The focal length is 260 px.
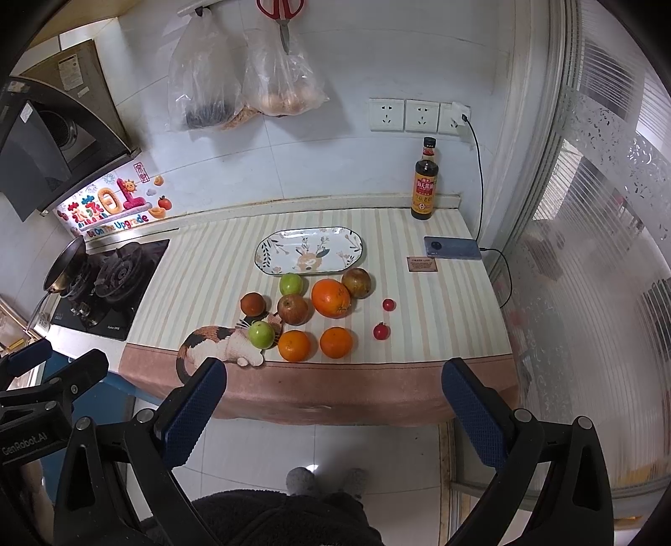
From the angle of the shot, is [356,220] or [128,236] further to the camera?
[128,236]

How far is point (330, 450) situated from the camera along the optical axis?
102.9 centimetres

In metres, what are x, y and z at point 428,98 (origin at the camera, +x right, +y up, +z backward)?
(0.230, 0.457, -0.481)

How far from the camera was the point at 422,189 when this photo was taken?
2.094ft

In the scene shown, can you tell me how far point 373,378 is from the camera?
472 mm

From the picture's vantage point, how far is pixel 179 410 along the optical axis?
0.235ft

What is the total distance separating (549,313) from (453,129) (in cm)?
51.6

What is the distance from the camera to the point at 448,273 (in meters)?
0.60

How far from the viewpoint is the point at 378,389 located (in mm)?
459

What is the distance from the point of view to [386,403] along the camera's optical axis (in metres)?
0.44

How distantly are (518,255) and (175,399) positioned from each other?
772 millimetres

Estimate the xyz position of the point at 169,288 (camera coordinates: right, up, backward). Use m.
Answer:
(-0.487, -0.007, -0.659)

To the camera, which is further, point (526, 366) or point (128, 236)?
point (128, 236)

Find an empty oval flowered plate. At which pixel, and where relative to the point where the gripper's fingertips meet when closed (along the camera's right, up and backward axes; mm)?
(310,250), offset (-63, 129, -548)

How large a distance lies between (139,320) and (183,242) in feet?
1.02

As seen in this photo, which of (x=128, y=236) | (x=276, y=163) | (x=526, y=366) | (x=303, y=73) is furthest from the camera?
(x=128, y=236)

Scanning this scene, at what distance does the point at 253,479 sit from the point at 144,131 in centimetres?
146.7

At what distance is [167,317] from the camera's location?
1.962 ft
